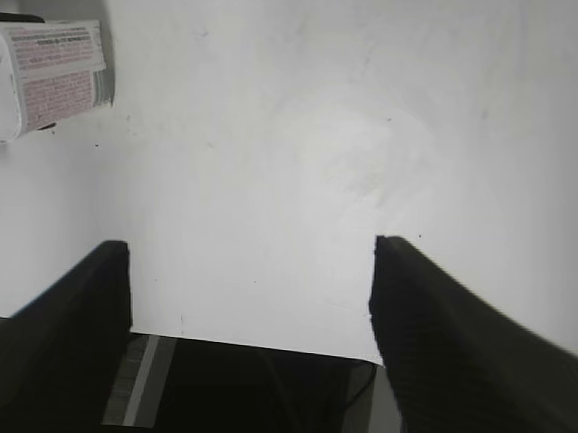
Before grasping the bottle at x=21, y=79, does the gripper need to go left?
Yes.
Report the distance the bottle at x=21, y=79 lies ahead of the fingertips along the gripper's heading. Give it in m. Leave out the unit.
0.126
